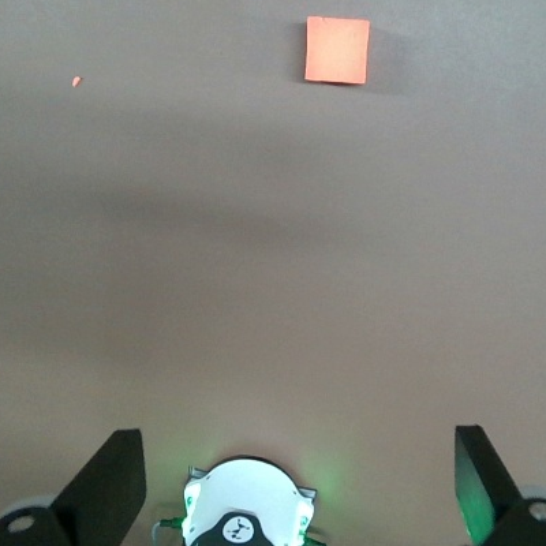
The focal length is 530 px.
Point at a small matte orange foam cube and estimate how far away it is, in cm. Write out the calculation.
Position in the image: (336, 41)
Opposite edges: (334, 82), (338, 18)
Apparent size = sqrt((338 - 334)^2 + (82 - 18)^2) = 64 px
Physical size: about 6.5 cm
Depth = focal length * physical size / apparent size = 530 * 6.5 / 64 = 53.8 cm
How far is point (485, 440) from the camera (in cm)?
13.7
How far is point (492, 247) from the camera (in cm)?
63.6
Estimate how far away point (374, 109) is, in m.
0.59
